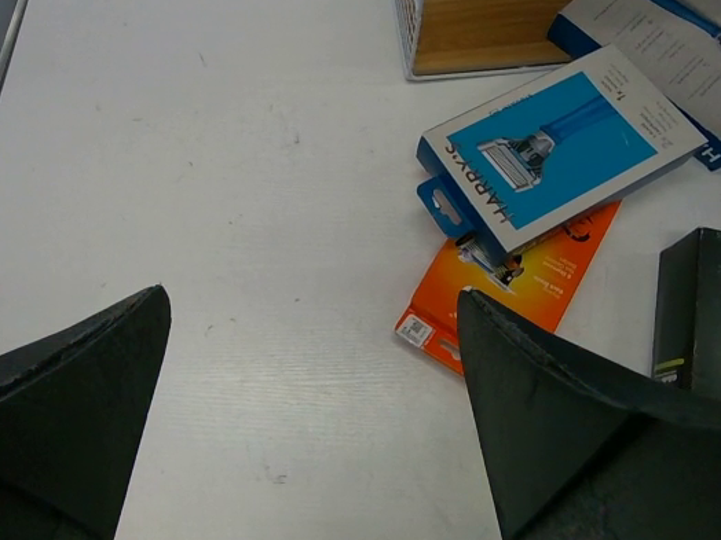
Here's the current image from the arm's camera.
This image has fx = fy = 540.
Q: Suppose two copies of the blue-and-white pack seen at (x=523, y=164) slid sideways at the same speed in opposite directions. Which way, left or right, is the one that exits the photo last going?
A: left
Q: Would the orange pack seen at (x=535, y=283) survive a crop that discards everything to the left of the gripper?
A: yes
